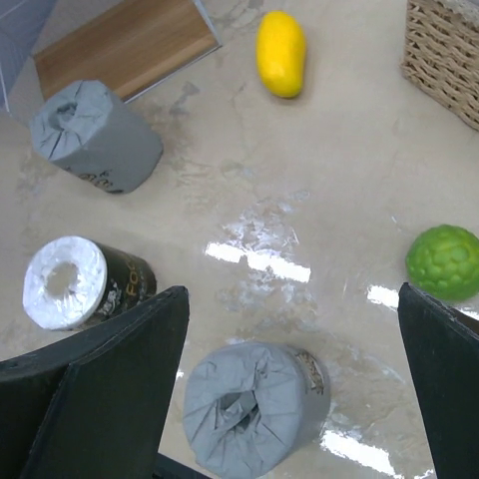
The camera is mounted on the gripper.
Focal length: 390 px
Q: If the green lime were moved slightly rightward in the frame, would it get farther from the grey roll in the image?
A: yes
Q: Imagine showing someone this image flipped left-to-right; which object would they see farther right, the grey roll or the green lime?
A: the grey roll
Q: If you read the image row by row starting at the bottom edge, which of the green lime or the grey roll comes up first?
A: the grey roll
